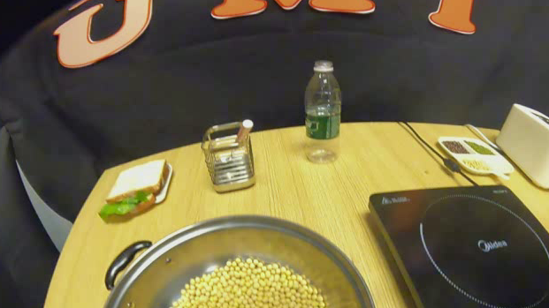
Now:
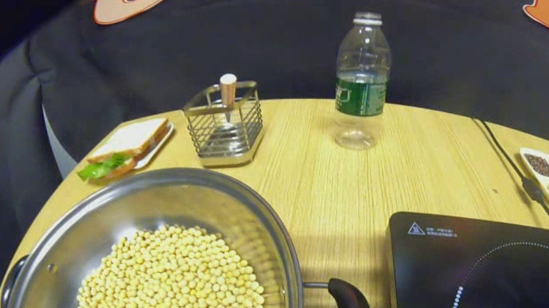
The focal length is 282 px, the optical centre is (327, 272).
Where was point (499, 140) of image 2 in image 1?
[421, 135]
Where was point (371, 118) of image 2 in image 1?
[333, 139]
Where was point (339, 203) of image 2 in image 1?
[329, 199]
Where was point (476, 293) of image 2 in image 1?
[430, 226]
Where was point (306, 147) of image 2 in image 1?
[289, 167]
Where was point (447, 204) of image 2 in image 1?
[397, 187]
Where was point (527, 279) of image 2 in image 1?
[458, 215]
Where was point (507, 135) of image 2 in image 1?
[426, 129]
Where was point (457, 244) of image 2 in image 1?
[411, 206]
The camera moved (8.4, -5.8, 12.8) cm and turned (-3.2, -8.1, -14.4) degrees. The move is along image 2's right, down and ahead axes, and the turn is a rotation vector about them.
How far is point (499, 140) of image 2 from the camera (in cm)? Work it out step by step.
Match in image 1: (421, 135)
Lens distortion: too large to triangulate
Estimated depth ≈ 37.5 cm
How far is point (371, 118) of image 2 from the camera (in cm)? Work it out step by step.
Match in image 1: (333, 139)
Lens distortion: too large to triangulate
Estimated depth ≈ 29.3 cm
